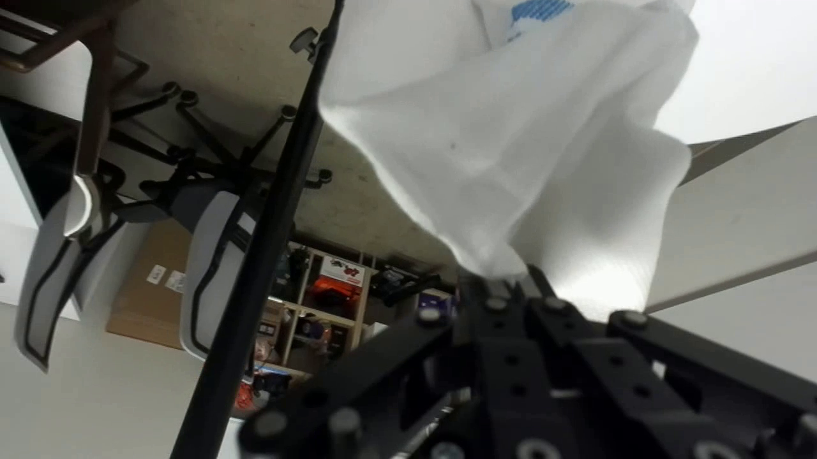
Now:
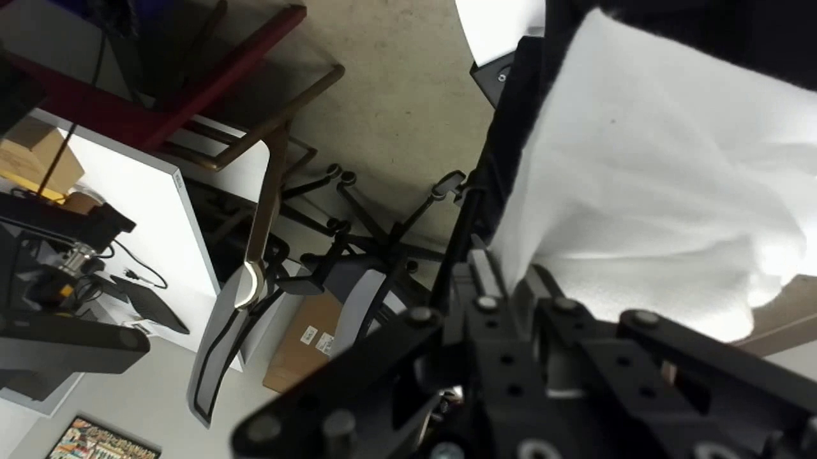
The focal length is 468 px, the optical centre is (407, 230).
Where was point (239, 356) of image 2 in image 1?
[73, 300]
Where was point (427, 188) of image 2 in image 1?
[277, 109]
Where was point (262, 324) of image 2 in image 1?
[99, 262]
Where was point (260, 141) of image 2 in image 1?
[79, 42]
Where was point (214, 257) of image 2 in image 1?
[30, 181]
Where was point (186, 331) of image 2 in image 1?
[2, 280]
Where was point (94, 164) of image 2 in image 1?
out of view
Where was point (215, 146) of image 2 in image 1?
[20, 43]
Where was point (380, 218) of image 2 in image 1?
[228, 142]
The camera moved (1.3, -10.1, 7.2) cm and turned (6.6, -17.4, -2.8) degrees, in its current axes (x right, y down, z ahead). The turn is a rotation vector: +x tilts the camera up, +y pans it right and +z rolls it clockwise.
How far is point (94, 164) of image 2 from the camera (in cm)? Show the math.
Same point in image 1: out of view, so can't triangulate
Depth by eye ≈ 116.6 cm
